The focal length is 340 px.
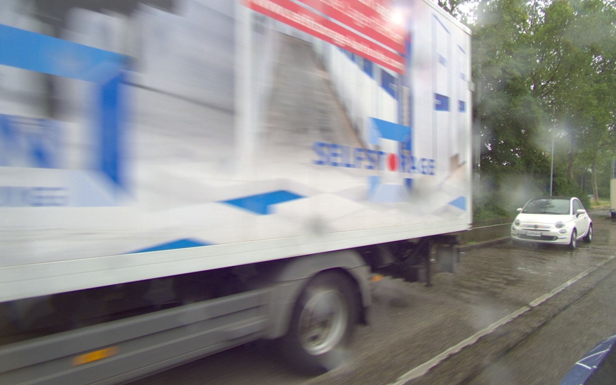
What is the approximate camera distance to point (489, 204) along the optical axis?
2015 centimetres

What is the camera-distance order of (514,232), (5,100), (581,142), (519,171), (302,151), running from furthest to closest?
(581,142) > (519,171) > (514,232) > (302,151) > (5,100)

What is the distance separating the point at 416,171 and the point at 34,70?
3296 mm

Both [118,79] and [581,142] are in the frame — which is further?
[581,142]

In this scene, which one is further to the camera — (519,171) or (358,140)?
(519,171)

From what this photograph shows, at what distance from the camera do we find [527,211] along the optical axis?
10.8 m

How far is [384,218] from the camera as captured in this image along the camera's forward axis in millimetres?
3379

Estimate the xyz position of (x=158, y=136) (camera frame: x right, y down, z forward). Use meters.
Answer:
(-0.85, -0.31, 1.98)

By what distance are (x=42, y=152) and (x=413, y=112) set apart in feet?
10.8

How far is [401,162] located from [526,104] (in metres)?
18.6

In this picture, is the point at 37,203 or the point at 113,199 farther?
the point at 113,199

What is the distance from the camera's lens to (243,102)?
236 centimetres

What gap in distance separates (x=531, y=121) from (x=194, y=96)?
20649mm

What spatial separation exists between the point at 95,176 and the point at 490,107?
65.5 feet

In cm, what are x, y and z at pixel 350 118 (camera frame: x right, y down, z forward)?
(38, -63, 305)

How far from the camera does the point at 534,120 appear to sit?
1843 centimetres

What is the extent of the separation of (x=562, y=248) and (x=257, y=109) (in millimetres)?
10794

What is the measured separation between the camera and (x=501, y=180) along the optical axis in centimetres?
2144

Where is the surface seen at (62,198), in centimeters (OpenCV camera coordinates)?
(-117, 3, 165)

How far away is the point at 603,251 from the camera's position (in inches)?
361

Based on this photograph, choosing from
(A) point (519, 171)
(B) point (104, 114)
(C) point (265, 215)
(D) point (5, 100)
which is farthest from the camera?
(A) point (519, 171)

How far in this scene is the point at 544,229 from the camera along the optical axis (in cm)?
996

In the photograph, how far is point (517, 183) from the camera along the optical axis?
77.6ft
